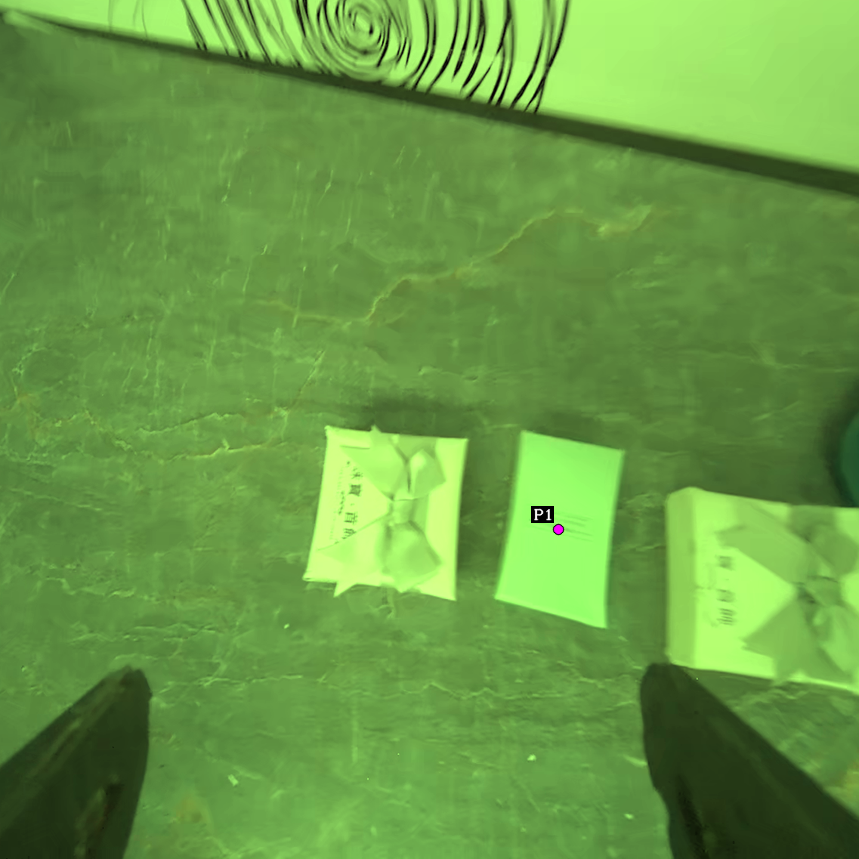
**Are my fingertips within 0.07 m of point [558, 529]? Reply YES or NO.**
NO

